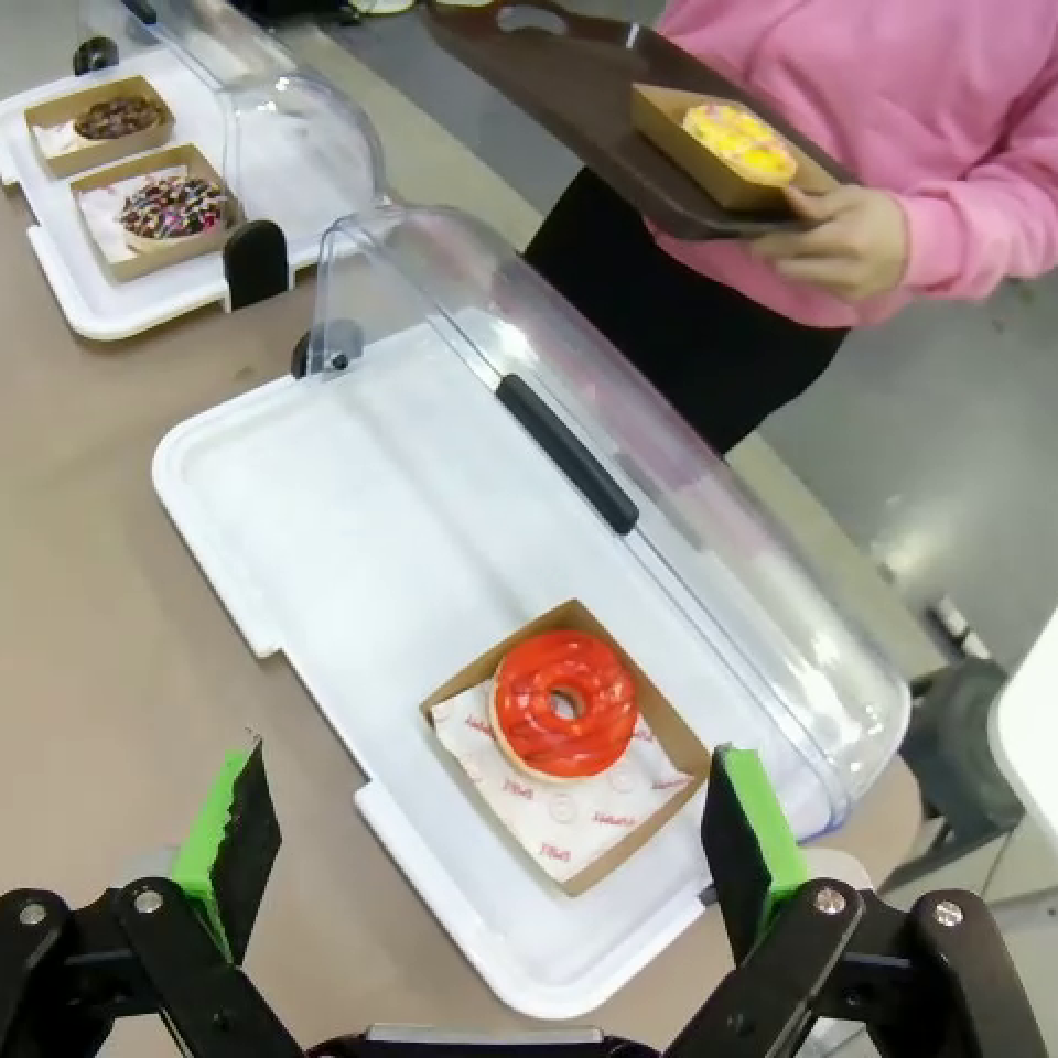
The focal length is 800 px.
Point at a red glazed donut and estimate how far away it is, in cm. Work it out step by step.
Location: (556, 748)
Edge pixels: (564, 631), (564, 779)
Size in pixels = 779 - 631 = 148 px
True size ≈ 9.1 cm
Distance = focal length * true size / size in pixels = 800 * 9.1 / 148 = 49.2 cm
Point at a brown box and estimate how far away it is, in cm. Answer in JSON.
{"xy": [675, 737], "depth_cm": 48.4}
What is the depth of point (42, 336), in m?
0.57
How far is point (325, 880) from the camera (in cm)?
42.8
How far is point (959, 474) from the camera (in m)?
2.10
